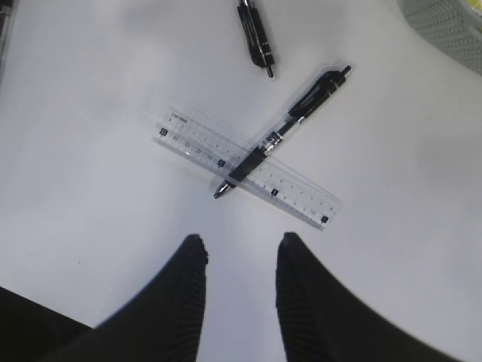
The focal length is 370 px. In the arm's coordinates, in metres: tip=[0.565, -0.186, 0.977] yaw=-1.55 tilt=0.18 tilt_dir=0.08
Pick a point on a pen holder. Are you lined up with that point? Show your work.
Pen holder: pixel (447, 23)
Going straight down, the gripper lands at: (237, 143)
Gap right in the image: about 0.127 m
Gap up in the image: about 0.083 m
Image right, in the arm's axes = (cos(yaw), sin(yaw)) = (cos(-1.55), sin(-1.55)) = (0.021, -1.000)
Image up, in the arm's axes = (-sin(yaw), cos(yaw)) = (1.000, 0.021)
Move = gap right * image right + gap up * image up = 0.127 * (0.021, -1.000) + 0.083 * (1.000, 0.021) = (0.086, -0.125) m
Goal = tip + move = (0.565, -0.186) + (0.086, -0.125) = (0.651, -0.311) m
Length of the move = sqrt(0.086^2 + (-0.125)^2) = 0.152 m
Lined up (within 0.02 m)? 0.152 >= 0.02, so no
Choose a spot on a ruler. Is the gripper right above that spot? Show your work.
Ruler: pixel (212, 146)
Going straight down, the gripper lands at: (237, 143)
Gap right in the image: about -0.020 m
Gap up in the image: about -0.003 m
Image right, in the arm's axes = (cos(yaw), sin(yaw)) = (cos(-1.55), sin(-1.55)) = (0.021, -1.000)
Image up, in the arm's axes = (-sin(yaw), cos(yaw)) = (1.000, 0.021)
Move = gap right * image right + gap up * image up = -0.020 * (0.021, -1.000) + (-0.003) * (1.000, 0.021) = (-0.003, 0.020) m
Goal = tip + move = (0.565, -0.186) + (-0.003, 0.020) = (0.562, -0.166) m
Length of the move = sqrt((-0.003)^2 + 0.020^2) = 0.02022 m
Lined up (within 0.02 m)? 0.02022 >= 0.02, so no
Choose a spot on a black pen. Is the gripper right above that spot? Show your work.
Black pen: pixel (327, 84)
Going straight down, the gripper lands at: (237, 143)
Gap right in the image: about 0.069 m
Gap up in the image: about 0.046 m
Image right, in the arm's axes = (cos(yaw), sin(yaw)) = (cos(-1.55), sin(-1.55)) = (0.021, -1.000)
Image up, in the arm's axes = (-sin(yaw), cos(yaw)) = (1.000, 0.021)
Move = gap right * image right + gap up * image up = 0.069 * (0.021, -1.000) + 0.046 * (1.000, 0.021) = (0.047, -0.068) m
Goal = tip + move = (0.565, -0.186) + (0.047, -0.068) = (0.612, -0.254) m
Length of the move = sqrt(0.047^2 + (-0.068)^2) = 0.083 m
Lined up (within 0.02 m)? 0.083 >= 0.02, so no
